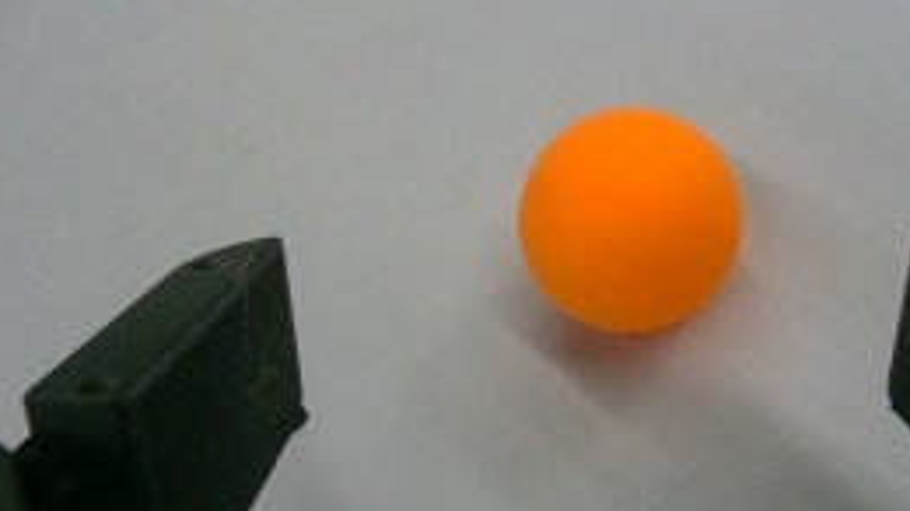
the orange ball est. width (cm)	3.8
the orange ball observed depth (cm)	12.4
